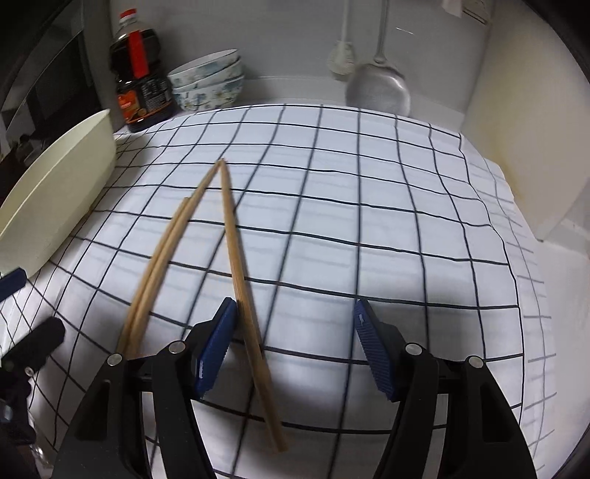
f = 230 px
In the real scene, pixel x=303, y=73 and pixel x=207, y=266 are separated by 14.2 in, point to point.
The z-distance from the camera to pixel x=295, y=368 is 4.2 in.
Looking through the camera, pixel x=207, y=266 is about 5.5 in away.
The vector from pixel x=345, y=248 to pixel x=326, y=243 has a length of 0.5 in.
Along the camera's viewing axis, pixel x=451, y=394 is 2.3 in out.
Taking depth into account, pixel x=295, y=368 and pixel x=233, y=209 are 4.8 in apart.
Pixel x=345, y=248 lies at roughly 5.8 in from the camera.
